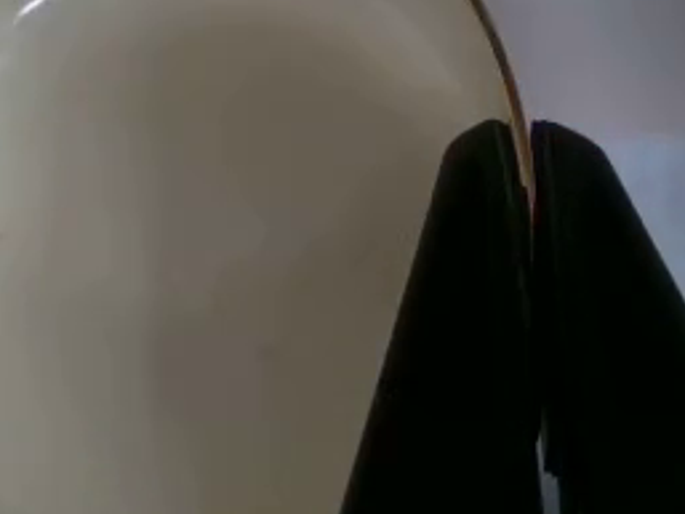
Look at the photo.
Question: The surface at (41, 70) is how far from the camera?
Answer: 19.6 centimetres

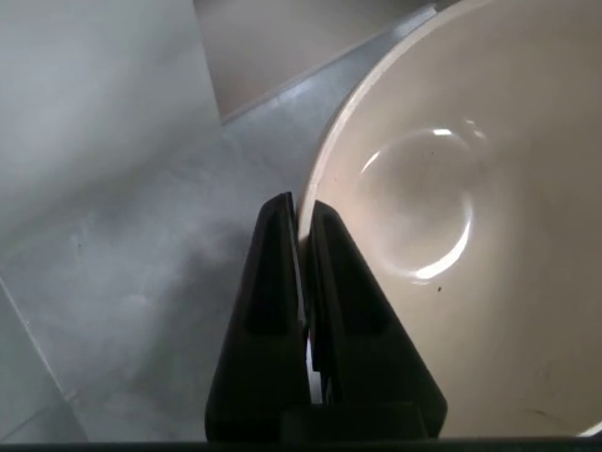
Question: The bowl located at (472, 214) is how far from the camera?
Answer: 18.6 centimetres

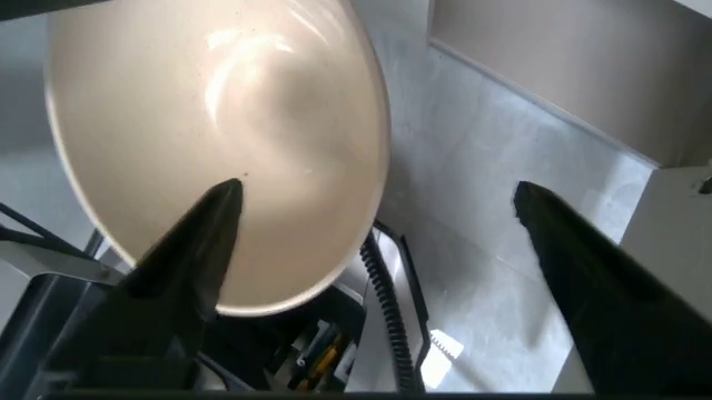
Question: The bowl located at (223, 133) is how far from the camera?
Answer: 22.0 centimetres

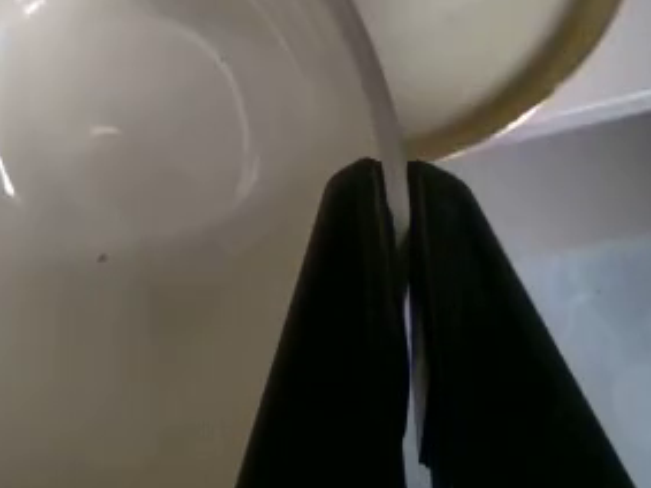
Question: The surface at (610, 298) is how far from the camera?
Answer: 61.6 centimetres

